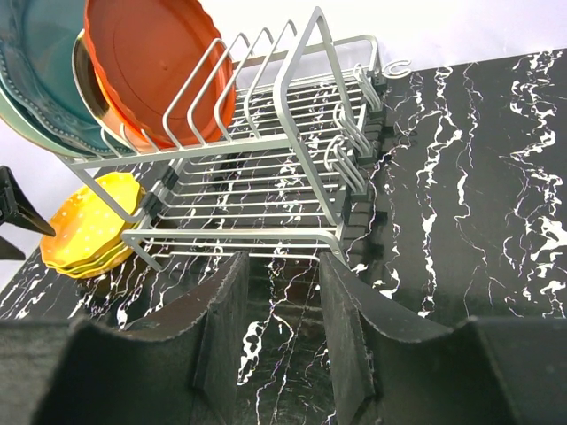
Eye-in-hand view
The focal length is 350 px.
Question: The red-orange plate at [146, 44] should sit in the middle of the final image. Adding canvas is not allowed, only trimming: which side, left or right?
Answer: Right.

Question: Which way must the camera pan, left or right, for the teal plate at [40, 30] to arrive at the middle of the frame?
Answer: Left.

